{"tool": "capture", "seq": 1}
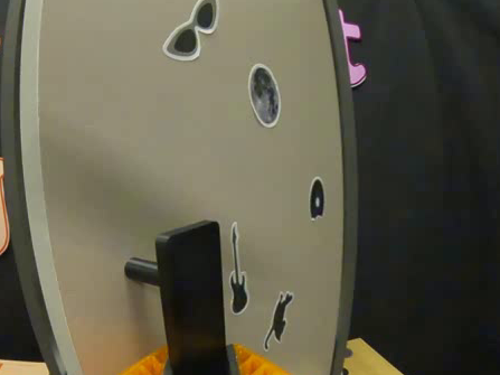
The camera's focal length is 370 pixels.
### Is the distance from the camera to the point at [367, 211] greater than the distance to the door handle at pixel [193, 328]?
yes

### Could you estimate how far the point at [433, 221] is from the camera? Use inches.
40 in

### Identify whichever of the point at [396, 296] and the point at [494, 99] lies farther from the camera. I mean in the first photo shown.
the point at [396, 296]

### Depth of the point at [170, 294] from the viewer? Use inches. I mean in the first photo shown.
5 in

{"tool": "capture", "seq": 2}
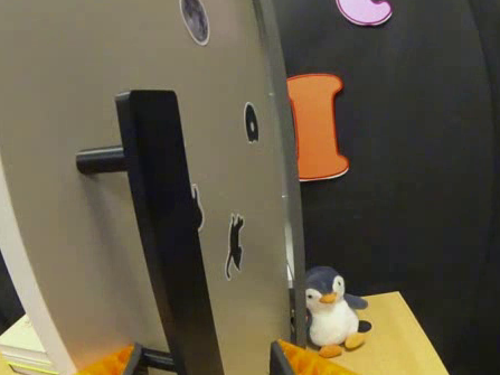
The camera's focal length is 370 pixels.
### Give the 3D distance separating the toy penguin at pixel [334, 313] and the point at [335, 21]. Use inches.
32 in

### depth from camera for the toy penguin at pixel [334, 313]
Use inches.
28 in

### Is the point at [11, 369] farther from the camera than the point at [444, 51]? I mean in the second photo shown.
no

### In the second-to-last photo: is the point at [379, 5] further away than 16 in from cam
yes

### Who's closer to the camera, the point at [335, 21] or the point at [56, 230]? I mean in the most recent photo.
the point at [56, 230]

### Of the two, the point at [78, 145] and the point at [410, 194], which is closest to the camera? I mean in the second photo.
the point at [78, 145]

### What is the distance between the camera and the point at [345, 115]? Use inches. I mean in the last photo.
36 in

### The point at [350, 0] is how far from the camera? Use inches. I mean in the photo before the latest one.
37 in

